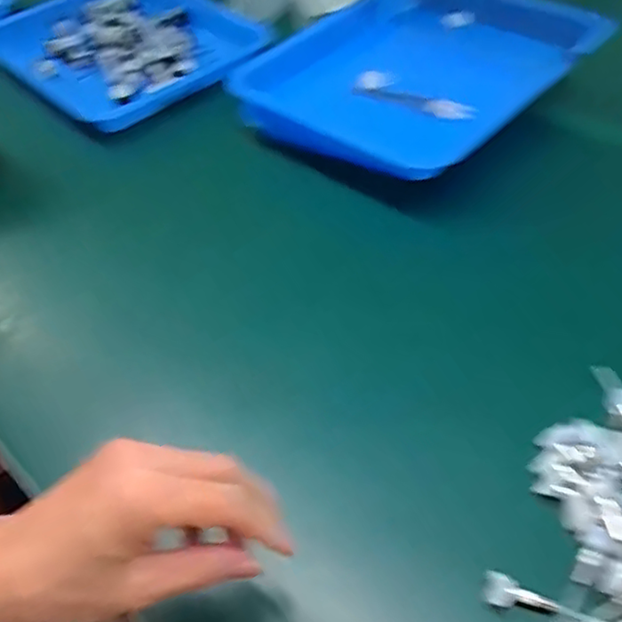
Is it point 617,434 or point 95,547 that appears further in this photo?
point 617,434

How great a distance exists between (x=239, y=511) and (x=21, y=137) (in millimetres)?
581

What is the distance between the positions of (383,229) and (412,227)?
0.105 feet

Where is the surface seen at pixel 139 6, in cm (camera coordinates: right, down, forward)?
(-23.5, -41.7, 85.6)

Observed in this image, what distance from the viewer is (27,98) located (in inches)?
29.01

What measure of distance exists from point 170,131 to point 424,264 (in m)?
0.31

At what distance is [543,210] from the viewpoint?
677mm

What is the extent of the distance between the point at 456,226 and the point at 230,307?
251 millimetres

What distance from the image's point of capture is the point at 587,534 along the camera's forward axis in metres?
0.37

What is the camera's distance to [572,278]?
692mm

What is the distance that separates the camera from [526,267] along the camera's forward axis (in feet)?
2.27

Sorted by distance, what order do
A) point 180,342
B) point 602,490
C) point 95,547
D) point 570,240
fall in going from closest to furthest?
point 95,547 → point 602,490 → point 180,342 → point 570,240

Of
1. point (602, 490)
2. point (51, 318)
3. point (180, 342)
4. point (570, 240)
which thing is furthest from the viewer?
point (570, 240)

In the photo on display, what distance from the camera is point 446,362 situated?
69.9 centimetres

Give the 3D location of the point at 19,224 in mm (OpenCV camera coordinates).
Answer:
(-280, -83, 590)

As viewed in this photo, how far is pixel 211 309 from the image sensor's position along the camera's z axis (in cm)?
59.9

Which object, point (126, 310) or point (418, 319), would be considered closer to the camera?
point (126, 310)

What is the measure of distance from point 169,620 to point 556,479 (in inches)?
10.13

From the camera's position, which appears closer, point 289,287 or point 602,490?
point 602,490

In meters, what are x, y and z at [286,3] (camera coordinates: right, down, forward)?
(-0.033, -0.398, 0.823)

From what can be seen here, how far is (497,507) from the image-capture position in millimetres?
701

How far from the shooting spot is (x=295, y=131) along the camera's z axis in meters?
0.60

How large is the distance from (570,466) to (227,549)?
229 mm
